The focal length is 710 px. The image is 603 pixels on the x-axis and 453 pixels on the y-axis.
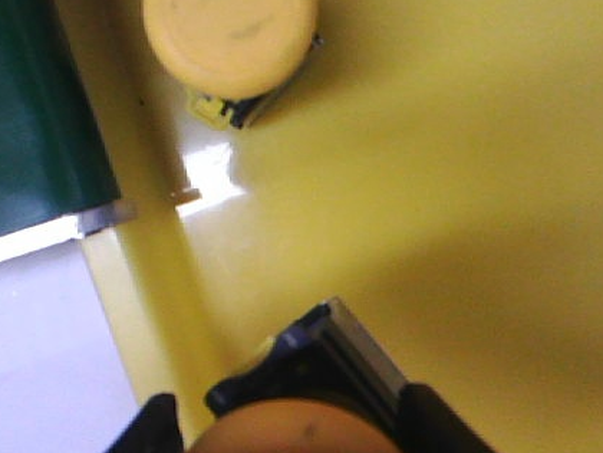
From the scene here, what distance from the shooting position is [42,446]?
0.796 feet

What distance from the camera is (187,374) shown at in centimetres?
22.0

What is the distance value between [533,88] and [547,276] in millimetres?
63

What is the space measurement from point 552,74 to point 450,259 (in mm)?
69

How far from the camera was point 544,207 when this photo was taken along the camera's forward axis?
0.240 metres

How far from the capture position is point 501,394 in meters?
0.243

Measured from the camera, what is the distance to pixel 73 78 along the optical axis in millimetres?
177

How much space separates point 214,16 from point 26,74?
0.048m

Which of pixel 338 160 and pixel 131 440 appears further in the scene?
pixel 338 160

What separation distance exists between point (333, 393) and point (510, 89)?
16.0 centimetres

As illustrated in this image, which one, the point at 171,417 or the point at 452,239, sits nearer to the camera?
the point at 171,417

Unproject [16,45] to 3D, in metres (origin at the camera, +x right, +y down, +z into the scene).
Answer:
(-0.067, -0.043, 0.168)

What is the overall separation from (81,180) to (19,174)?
0.014m

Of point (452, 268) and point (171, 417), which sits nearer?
point (171, 417)

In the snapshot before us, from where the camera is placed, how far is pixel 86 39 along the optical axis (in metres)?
0.204

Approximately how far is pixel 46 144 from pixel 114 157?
3.4 cm

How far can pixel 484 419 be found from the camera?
9.57 inches

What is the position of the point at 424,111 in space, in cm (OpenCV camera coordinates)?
(4.1, -3.8, 23.8)

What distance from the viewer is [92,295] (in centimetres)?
24.1

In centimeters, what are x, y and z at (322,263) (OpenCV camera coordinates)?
(0.7, 1.3, 24.0)

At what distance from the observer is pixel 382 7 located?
23.6cm
